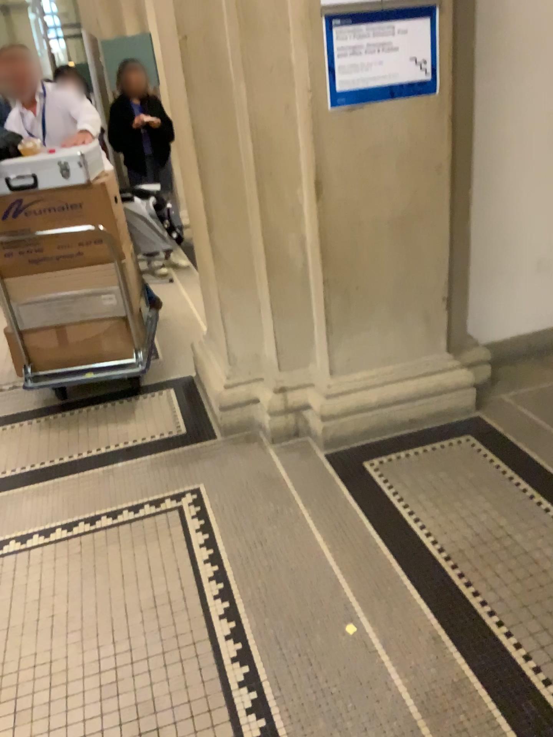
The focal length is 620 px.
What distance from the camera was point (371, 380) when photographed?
8.50 feet

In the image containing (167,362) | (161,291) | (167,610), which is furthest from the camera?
(161,291)

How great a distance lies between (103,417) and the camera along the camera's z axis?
3.06m

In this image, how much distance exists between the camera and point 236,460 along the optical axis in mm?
2588

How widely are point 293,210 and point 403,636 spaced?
152 centimetres

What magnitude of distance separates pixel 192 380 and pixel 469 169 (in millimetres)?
1706

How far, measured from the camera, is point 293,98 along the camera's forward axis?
7.09 feet

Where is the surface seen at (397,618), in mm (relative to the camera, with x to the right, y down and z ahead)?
(342, 721, 1767)

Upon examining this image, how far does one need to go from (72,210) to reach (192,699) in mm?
2058

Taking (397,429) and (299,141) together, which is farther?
(397,429)

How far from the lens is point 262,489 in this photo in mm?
2391

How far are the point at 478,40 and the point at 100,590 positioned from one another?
2519mm

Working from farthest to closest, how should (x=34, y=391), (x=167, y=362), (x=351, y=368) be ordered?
1. (x=167, y=362)
2. (x=34, y=391)
3. (x=351, y=368)

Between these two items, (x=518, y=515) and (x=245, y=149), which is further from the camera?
(x=245, y=149)

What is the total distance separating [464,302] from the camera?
280cm

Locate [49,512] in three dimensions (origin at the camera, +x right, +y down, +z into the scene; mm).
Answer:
(-882, 564, 2389)

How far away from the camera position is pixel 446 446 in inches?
99.2

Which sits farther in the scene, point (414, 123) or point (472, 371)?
point (472, 371)

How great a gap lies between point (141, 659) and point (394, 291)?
160 centimetres

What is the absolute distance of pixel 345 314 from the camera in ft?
8.12

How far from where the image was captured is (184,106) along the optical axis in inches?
90.1

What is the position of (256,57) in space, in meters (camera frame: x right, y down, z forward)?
(-0.07, -1.07, 2.14)

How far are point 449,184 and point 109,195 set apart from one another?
4.90ft
